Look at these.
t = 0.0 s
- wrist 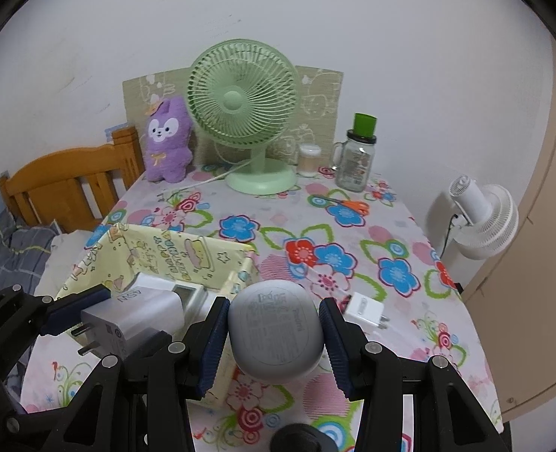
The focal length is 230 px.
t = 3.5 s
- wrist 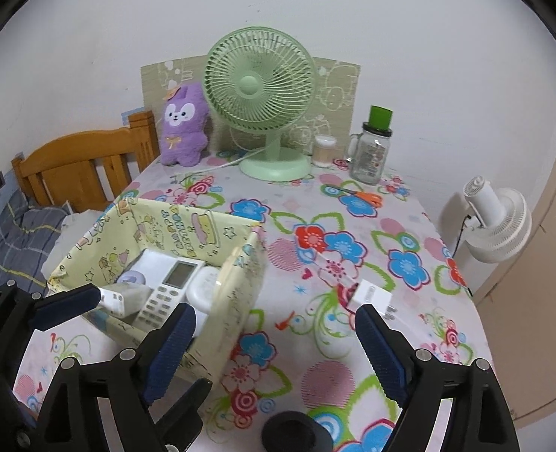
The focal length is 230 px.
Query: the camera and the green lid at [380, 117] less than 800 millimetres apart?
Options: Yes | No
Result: Yes
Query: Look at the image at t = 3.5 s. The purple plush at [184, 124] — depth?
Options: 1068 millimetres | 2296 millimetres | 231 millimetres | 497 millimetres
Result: 497 millimetres
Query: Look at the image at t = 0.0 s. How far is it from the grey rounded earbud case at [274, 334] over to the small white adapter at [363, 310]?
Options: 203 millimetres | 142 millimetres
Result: 203 millimetres
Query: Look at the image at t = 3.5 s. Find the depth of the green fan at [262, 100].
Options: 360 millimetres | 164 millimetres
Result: 360 millimetres
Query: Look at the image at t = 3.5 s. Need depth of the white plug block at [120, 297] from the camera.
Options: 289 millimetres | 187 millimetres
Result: 187 millimetres
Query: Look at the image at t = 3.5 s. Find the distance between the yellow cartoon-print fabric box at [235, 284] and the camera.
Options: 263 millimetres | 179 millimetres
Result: 179 millimetres
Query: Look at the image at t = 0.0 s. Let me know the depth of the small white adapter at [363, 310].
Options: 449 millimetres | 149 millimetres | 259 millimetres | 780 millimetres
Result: 259 millimetres
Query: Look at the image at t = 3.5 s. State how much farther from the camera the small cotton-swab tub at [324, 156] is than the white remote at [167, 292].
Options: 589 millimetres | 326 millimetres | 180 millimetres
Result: 326 millimetres
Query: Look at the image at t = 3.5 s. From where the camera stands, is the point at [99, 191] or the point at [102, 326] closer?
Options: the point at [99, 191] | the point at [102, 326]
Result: the point at [102, 326]
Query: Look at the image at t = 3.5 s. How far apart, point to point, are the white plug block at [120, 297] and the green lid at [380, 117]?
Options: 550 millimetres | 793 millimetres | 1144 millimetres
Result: 550 millimetres
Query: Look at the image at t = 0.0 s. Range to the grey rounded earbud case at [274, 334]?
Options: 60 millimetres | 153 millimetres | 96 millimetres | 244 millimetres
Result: 96 millimetres
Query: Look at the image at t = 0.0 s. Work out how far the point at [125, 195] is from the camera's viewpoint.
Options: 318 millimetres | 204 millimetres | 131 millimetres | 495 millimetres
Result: 495 millimetres
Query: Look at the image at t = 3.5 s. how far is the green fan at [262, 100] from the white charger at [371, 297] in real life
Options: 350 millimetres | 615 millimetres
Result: 350 millimetres
